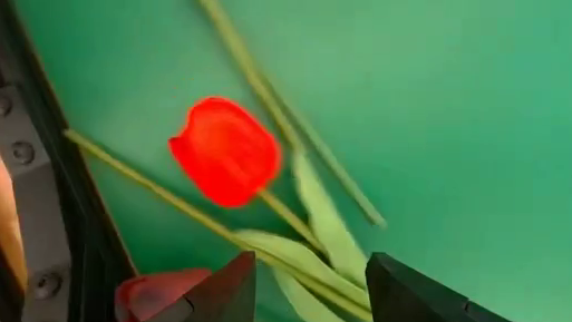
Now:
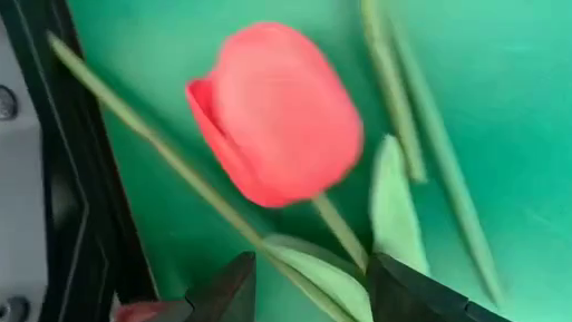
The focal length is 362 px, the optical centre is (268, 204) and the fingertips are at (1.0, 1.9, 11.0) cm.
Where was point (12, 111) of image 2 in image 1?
[31, 156]
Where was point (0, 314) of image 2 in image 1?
[41, 285]
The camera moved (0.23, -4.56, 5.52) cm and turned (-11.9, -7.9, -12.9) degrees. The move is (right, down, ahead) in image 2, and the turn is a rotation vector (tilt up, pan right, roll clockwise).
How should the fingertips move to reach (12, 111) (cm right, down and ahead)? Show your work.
Match in image 1: (31, 156)
Lens distortion: small
Corrected for the turn = (31, 156) rotated by (11.9, 7.9, 12.9) degrees = (109, 37)
Disparity in x = 109 - 12 = 97 px
Pixels from centre = 109 - 268 = -159 px
Depth = (focal length · move right - pixels from centre · move ahead) / disparity = (362 · 0.23 - (-159) · 5.52) / 97 = (83.26 - (-877.68)) / 97 = 960.94 / 97 = 9.9 cm
Right of the camera = (x - centre x) · depth / focal length = (12 - 268) · 9.9 / 362 = -7.0 cm
Down from the camera = (y - centre y) · depth / focal length = (111 - 204) · 9.9 / 362 = -2.5 cm
Offset = (right, down, depth) - fingertips = (-7.0, -2.5, 9.9) - (1.0, 1.9, 11.0) = (-8.0, -4.4, -1.1) cm
Between the fingers? no
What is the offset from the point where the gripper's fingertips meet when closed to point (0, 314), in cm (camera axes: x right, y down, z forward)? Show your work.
Match in image 1: (41, 285)
Lens distortion: small
Corrected for the turn = (41, 285) rotated by (11.9, 7.9, 12.9) degrees = (104, 163)
Disparity in y = 163 - 314 = -151 px
Pixels from centre = 163 - 204 = -41 px
Depth = (focal length · move down - pixels from centre · move ahead) / disparity = (362 · (-4.56) - (-41) · 5.52) / (-151) = (-1650.72 - (-226.32)) / (-151) = -1424.4 / (-151) = 9.4 cm
Right of the camera = (x - centre x) · depth / focal length = (0 - 268) · 9.4 / 362 = -7.0 cm
Down from the camera = (y - centre y) · depth / focal length = (314 - 204) · 9.4 / 362 = 2.9 cm
Offset = (right, down, depth) - fingertips = (-7.0, 2.9, 9.4) - (1.0, 1.9, 11.0) = (-8.0, 1.0, -1.6) cm
Between the fingers? no
